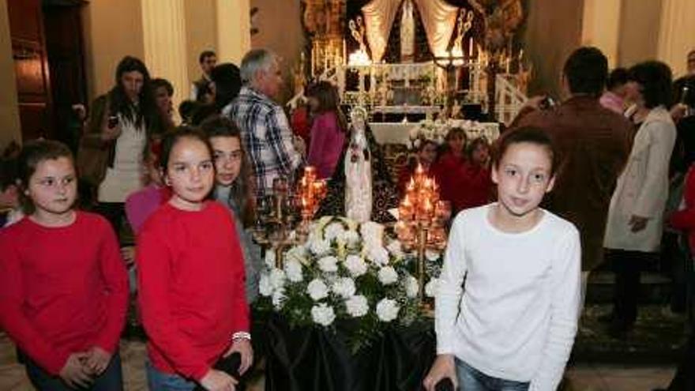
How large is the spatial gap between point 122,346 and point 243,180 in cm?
224

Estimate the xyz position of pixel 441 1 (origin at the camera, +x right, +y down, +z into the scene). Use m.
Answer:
(2.60, -5.35, 15.75)

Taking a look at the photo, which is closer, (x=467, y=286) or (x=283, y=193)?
(x=467, y=286)

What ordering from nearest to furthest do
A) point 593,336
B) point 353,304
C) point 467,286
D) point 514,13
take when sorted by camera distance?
point 467,286, point 353,304, point 593,336, point 514,13

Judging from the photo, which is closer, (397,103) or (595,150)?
(595,150)

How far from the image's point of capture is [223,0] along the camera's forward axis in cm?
737

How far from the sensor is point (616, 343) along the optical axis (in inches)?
149

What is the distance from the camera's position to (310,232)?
2629mm

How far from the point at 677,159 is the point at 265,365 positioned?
3119mm

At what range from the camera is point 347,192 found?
14.1 ft

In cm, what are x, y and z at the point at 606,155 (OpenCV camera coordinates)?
(127, -20, 282)

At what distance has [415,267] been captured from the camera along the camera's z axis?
102 inches

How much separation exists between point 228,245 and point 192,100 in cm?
395

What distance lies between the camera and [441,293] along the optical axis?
6.22ft

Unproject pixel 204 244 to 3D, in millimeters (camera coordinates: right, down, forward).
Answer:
(-472, 162, 1892)

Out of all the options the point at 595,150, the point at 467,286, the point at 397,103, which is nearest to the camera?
the point at 467,286

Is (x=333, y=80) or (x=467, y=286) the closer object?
(x=467, y=286)

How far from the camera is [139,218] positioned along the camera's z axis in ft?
8.04

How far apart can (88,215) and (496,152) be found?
4.84ft

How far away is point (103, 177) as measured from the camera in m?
3.92

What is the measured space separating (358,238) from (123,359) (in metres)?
2.17

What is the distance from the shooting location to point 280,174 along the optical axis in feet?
11.9

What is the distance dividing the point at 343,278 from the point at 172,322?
808mm
